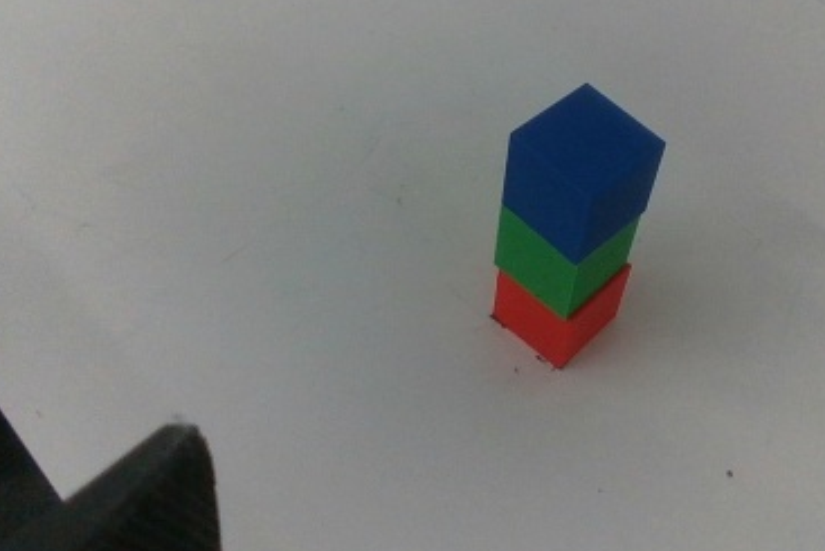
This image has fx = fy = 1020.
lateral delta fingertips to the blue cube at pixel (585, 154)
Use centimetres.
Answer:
From here, 4.0 cm to the right.
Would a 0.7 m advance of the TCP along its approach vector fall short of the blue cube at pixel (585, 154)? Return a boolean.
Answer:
false
